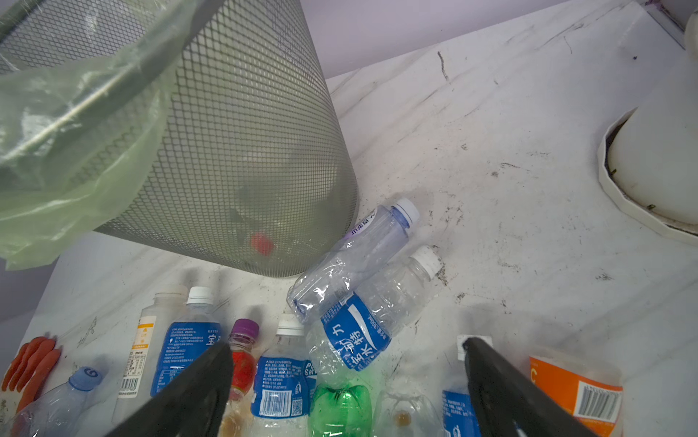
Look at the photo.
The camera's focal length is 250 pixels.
Prompt: Work out how much the end effector should move sideways and vertically to point at the green bottle @ (340, 410). (Unit: mm)
Response: left: 3, down: 166

Prompt: What's the horizontal offset of the white-capped bottle @ (376, 239) from the tool tip in this view? (Unit: mm)
Response: right: 39

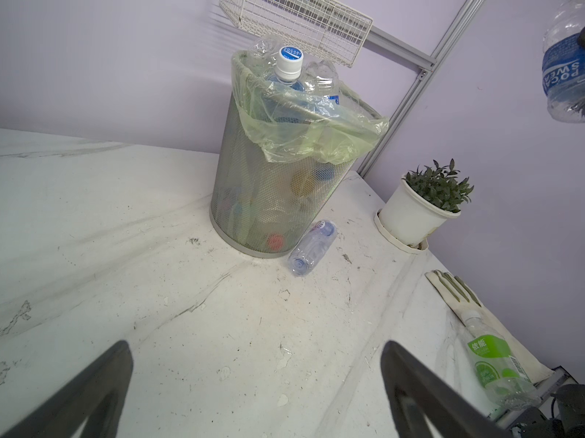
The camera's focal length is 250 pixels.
Prompt: What's the horizontal offset of the bottle @ (312, 247) from the tool tip in this view? (Unit: mm)
Response: right: 112

